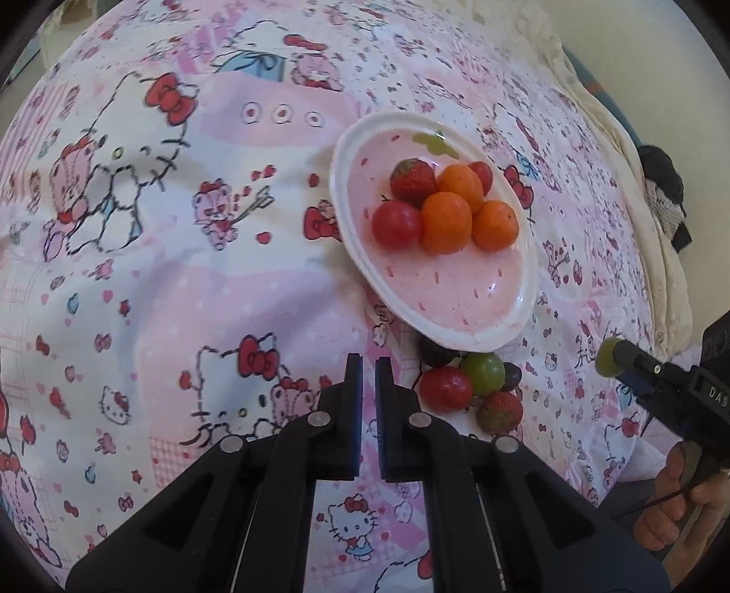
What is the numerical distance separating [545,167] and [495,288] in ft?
0.788

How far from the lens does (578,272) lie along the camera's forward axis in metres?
0.279

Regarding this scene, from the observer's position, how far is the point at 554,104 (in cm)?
50.8

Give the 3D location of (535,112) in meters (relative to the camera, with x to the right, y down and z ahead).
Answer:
(0.325, -0.349, 0.377)

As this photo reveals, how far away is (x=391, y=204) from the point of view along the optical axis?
6.62 inches

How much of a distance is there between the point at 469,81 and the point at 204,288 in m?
0.427

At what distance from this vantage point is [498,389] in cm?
17.1

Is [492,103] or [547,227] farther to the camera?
[492,103]

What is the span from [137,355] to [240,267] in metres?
0.067

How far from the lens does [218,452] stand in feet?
0.200

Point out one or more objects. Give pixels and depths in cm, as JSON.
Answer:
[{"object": "red tomato", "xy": [445, 389], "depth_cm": 15.6}, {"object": "strawberry", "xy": [500, 412], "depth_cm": 15.7}, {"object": "green fruit", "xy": [483, 372], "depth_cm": 16.9}]

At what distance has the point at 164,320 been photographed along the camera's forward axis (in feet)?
0.329

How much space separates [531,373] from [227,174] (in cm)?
27.9

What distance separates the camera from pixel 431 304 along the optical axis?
18.5 cm

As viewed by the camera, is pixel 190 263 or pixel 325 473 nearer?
pixel 325 473

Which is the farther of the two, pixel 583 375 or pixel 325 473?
pixel 583 375

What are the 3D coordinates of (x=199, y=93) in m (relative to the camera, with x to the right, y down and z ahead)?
(-0.107, -0.130, 0.122)

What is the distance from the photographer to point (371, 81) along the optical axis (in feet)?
0.667
